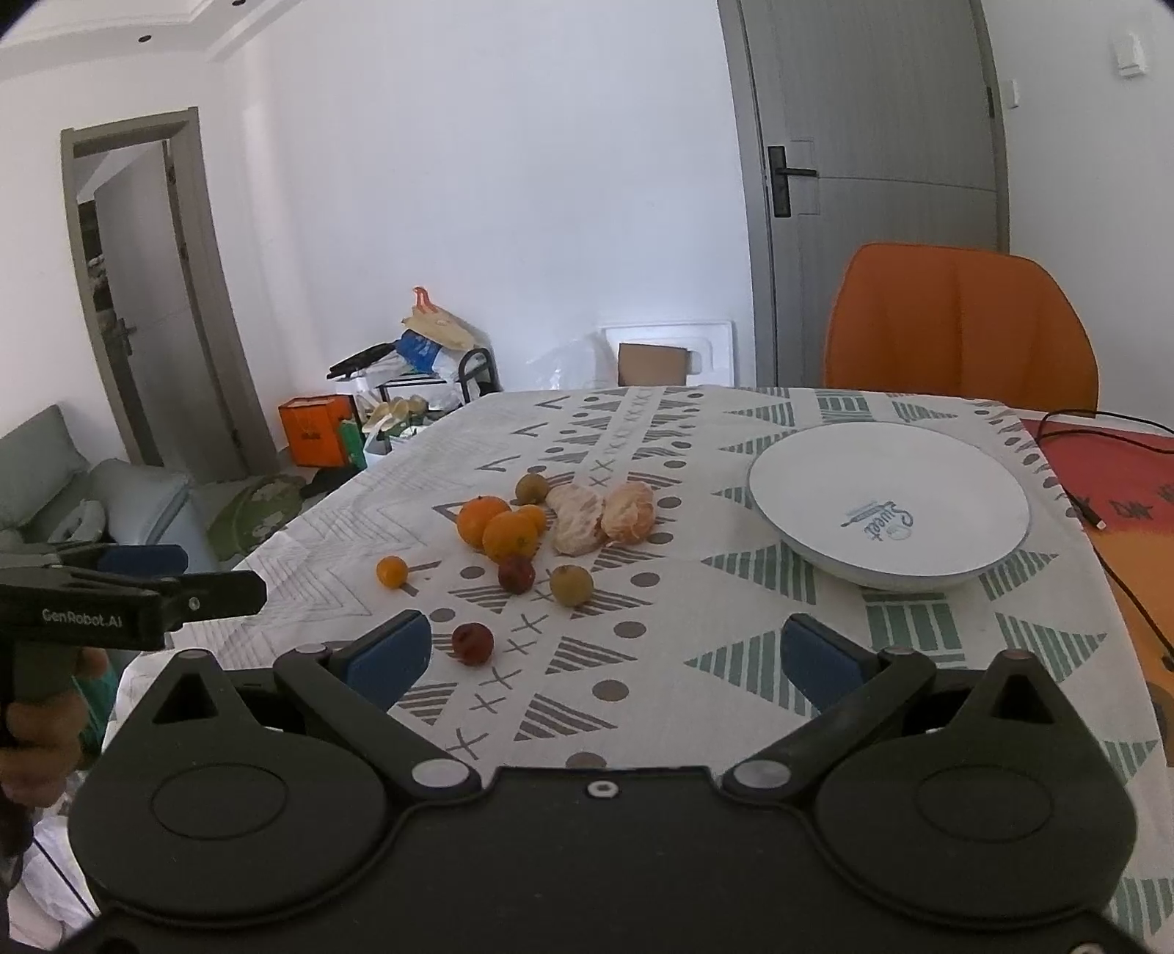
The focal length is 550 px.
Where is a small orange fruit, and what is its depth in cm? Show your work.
Pixel: (478, 511)
Edges: (462, 540), (495, 496)
Size in the image = √((495 − 462)² + (540 − 496)²) = 55 px
Real size ≈ 4.1 cm
Distance from the camera = focal length × real size ÷ size in the image = 550 × 4.1 ÷ 55 = 41.0 cm
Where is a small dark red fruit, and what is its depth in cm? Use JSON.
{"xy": [470, 637], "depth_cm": 29.6}
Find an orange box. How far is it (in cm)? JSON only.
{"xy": [307, 419], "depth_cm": 235.7}
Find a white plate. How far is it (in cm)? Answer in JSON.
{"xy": [902, 508], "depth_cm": 36.4}
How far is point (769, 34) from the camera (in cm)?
120.3
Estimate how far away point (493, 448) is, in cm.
56.9
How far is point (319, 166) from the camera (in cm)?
189.0
